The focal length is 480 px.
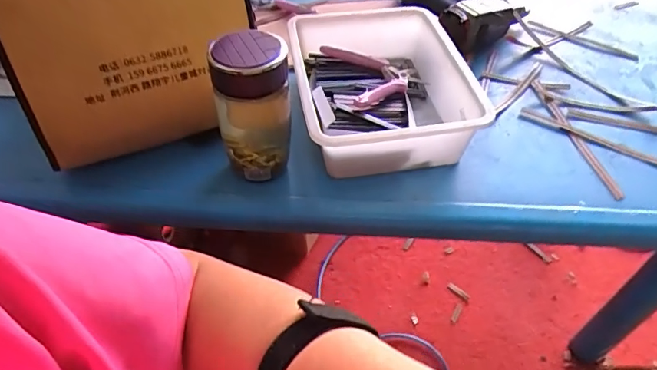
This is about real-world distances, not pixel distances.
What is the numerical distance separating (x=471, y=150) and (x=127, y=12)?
410 mm

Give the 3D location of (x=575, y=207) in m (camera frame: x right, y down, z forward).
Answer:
(0.271, 0.025, 0.526)

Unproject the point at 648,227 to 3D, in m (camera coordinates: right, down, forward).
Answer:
(0.342, 0.045, 0.512)

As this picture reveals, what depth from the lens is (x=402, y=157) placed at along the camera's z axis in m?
0.546

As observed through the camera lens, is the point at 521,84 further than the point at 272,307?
Yes

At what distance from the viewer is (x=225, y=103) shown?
1.532ft

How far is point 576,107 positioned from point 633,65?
0.475ft

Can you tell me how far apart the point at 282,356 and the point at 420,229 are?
0.306 meters

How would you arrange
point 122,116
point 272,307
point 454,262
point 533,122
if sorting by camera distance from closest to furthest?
point 272,307 < point 122,116 < point 533,122 < point 454,262

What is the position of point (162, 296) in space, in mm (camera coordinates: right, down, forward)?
(-94, 63, 272)

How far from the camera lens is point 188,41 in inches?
19.99

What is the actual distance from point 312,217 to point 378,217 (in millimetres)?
71

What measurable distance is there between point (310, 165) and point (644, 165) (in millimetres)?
407

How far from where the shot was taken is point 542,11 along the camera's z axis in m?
0.838

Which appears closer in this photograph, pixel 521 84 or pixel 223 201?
pixel 223 201

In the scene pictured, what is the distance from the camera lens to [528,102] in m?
0.645

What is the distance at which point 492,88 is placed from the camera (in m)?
0.677

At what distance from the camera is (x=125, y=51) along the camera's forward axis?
0.497 m

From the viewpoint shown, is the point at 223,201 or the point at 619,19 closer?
the point at 223,201

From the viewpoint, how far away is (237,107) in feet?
1.553

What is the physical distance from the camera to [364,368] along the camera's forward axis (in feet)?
0.698

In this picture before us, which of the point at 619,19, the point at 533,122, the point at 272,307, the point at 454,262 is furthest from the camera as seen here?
the point at 454,262

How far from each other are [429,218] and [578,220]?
0.526 feet
